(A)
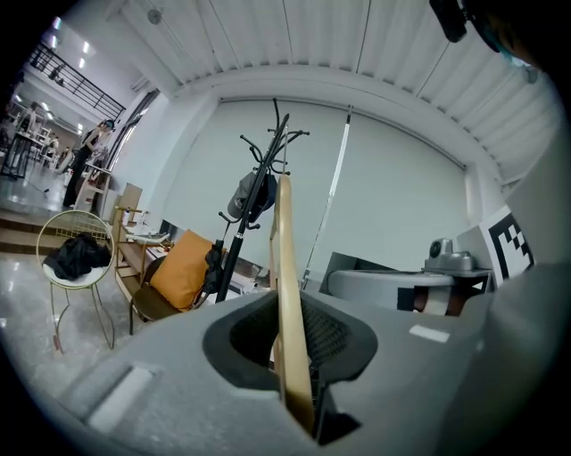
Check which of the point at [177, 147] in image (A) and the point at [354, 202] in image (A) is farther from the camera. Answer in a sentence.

Out of the point at [177, 147] in image (A) and the point at [354, 202] in image (A), the one further from the camera is the point at [177, 147] in image (A).

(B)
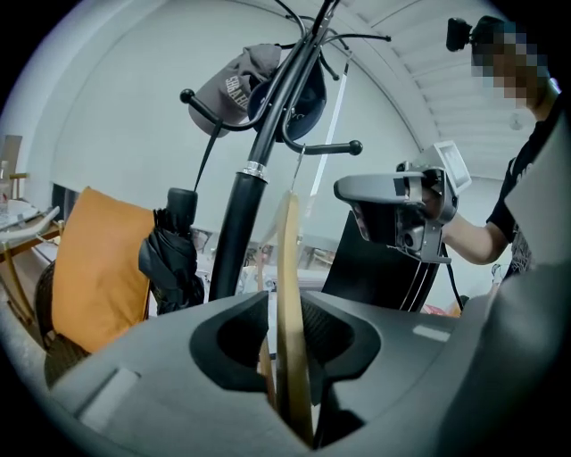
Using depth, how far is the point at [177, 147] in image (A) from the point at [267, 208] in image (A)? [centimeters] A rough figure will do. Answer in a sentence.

Taking depth into account, the point at [177, 147] in image (A) and the point at [267, 208] in image (A) are 157 cm apart.

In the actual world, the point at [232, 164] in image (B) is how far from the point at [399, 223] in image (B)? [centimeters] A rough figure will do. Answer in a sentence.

The straight-line distance between the point at [232, 164] in image (B) and the point at [399, 223] in image (B) is 64 cm.

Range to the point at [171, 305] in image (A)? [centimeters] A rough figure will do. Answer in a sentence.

Judging by eye, the point at [171, 305] in image (A) is 64 cm from the camera.

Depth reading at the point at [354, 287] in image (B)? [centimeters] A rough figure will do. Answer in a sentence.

The depth at the point at [354, 287] in image (B) is 51 cm.

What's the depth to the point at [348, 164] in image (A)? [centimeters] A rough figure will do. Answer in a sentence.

From where the picture was taken, the point at [348, 164] in image (A) is about 108 cm away.

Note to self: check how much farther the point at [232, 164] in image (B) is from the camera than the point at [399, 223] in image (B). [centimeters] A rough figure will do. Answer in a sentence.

The distance from the camera to the point at [232, 164] in image (B) minus the distance to the point at [399, 223] in image (B) comes out to 40 cm.

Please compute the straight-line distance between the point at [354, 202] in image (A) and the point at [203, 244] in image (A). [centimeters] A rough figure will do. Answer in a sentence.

The point at [203, 244] in image (A) lies at a distance from the point at [354, 202] in image (A) of about 125 cm.

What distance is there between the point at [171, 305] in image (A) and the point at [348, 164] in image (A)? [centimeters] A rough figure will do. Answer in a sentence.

The 3D distance between the point at [171, 305] in image (A) and the point at [348, 164] in image (A) comes to 175 cm.

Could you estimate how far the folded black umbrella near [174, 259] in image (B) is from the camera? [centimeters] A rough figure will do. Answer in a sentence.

Seen from the camera, the folded black umbrella near [174, 259] in image (B) lies at a depth of 14 cm.

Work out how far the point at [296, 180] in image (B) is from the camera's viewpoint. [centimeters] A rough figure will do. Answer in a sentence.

The depth of the point at [296, 180] in image (B) is 71 cm.

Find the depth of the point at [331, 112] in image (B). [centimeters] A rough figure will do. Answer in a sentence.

The range from the camera to the point at [331, 112] in image (B) is 71 cm.

